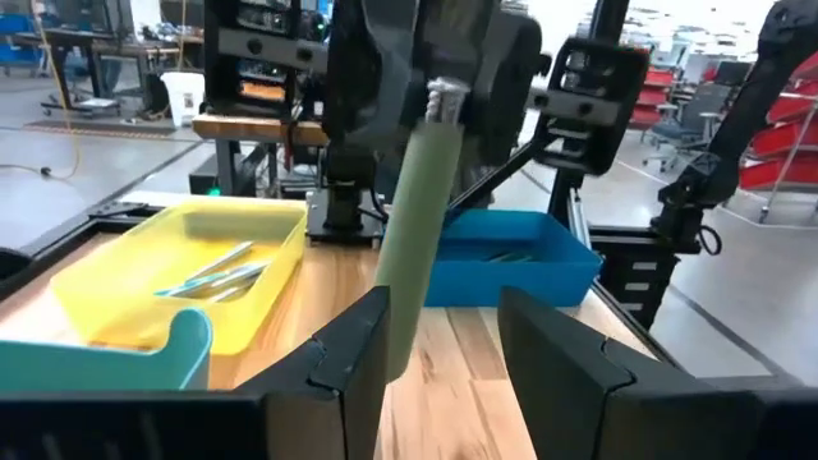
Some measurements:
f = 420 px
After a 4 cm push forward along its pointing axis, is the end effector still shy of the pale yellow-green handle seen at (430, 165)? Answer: No.
